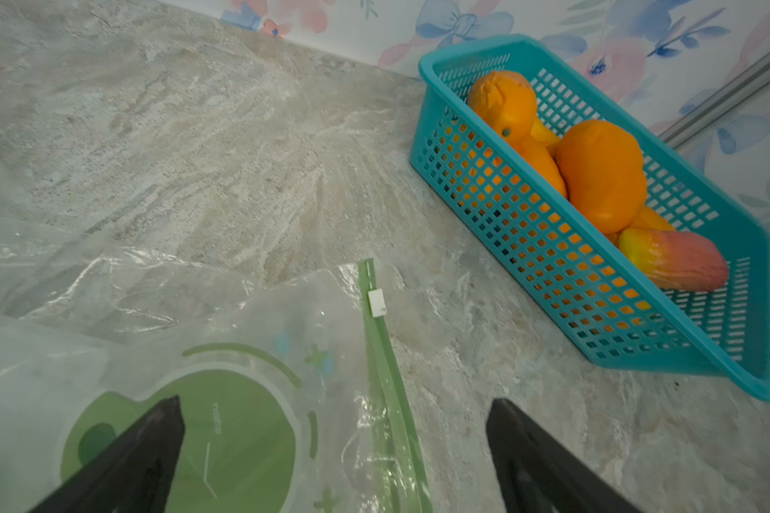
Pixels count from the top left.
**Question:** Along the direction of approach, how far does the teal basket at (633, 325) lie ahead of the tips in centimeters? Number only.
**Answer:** 13.6

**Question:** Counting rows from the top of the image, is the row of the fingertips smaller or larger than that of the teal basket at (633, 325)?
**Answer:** larger

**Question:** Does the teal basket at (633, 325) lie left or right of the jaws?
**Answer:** right

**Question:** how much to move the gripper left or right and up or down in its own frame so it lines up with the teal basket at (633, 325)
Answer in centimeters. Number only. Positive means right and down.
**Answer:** (23.7, 9.5)

